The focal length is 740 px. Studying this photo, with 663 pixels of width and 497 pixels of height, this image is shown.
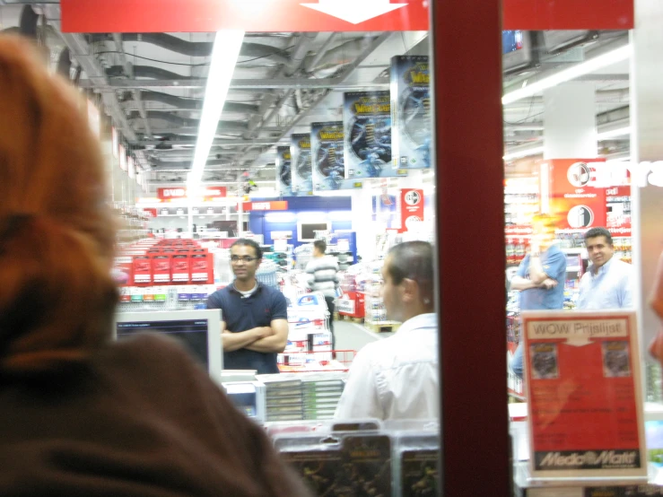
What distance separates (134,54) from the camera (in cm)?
1090

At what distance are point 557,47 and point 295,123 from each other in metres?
12.0

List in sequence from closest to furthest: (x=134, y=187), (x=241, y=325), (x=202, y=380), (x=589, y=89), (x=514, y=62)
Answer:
(x=202, y=380)
(x=514, y=62)
(x=241, y=325)
(x=589, y=89)
(x=134, y=187)

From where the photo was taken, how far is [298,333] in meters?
6.98

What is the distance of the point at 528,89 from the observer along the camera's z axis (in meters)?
4.18

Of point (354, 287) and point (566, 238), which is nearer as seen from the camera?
point (566, 238)

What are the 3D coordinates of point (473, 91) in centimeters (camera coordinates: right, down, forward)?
(38, -42, 201)

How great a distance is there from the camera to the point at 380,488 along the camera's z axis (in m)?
2.08

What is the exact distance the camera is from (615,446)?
218 cm

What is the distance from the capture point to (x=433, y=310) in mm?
2096

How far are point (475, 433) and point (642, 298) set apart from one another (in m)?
1.67

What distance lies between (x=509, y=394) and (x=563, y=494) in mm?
357

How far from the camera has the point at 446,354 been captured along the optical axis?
2025 millimetres

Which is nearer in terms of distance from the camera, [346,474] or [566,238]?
[346,474]

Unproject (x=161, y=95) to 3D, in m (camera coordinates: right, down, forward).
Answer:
(-3.34, -3.01, 14.55)

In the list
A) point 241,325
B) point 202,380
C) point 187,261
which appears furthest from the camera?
point 187,261

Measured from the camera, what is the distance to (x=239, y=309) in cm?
534

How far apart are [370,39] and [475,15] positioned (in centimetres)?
833

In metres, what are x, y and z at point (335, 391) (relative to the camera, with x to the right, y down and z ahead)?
(0.02, 0.55, 2.86)

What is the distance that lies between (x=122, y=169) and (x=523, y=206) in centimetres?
1107

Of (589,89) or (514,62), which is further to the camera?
(589,89)

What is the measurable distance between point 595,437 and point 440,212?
83 centimetres

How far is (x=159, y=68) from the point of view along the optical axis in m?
12.0
